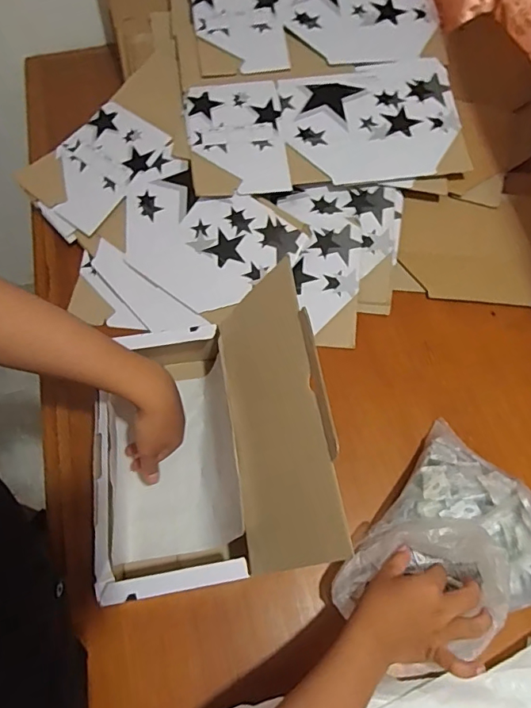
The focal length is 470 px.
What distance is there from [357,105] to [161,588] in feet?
2.393

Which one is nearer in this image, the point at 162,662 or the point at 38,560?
the point at 38,560

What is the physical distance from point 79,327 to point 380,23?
751 mm

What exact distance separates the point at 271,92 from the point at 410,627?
0.743 m

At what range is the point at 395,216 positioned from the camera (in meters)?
0.715

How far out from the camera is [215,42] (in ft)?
2.527

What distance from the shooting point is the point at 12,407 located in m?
1.391

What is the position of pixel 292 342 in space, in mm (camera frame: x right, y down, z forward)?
(25, -11, 438)

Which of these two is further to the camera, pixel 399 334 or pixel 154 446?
pixel 399 334

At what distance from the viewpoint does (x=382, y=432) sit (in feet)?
2.063

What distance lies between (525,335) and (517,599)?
354mm

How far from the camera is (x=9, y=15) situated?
1.030 m

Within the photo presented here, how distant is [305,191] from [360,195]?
0.278ft

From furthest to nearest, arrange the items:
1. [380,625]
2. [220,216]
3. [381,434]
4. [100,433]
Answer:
[220,216] → [381,434] → [100,433] → [380,625]

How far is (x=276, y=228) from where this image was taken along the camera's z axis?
2.217 feet

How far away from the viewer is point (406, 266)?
28.12 inches

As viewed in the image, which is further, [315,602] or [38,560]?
[315,602]

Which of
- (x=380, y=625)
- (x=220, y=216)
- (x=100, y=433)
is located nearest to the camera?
(x=380, y=625)

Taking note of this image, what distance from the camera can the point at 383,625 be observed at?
43.2cm

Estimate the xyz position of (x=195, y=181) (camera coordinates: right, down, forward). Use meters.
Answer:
(-0.106, -0.259, 0.699)

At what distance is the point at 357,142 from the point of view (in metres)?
0.725

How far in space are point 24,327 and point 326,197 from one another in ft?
1.633

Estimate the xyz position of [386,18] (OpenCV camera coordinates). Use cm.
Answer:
(20.6, -57.4, 79.6)
